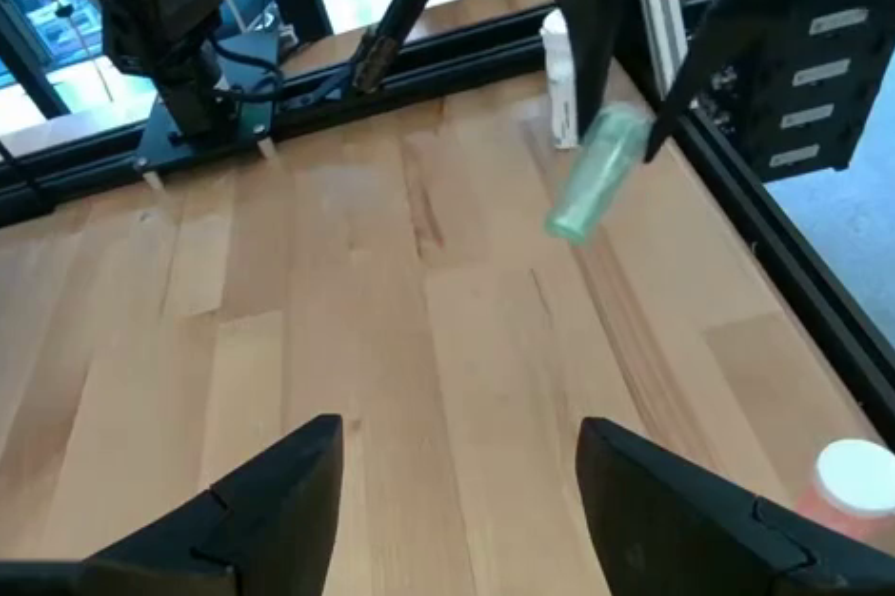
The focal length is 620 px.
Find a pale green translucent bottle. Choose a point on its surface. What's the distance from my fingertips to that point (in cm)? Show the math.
Where the fingertips would meet: pixel (464, 450), depth ≈ 11.0 cm
Pale green translucent bottle: pixel (616, 139), depth ≈ 27.2 cm
Ahead = object depth - fingertip depth = 27.2 - 11.0 = 16.2 cm
Right of the fingertips ≈ 8.2 cm
Down from the fingertips ≈ -10.9 cm
Total distance = sqrt(ahead^2 + right^2 + down^2) = sqrt(16.2^2 + 8.2^2 + (-10.9)^2) = 21.2 cm
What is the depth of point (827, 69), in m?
0.53
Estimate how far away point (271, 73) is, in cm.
57.0
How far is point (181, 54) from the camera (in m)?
0.48
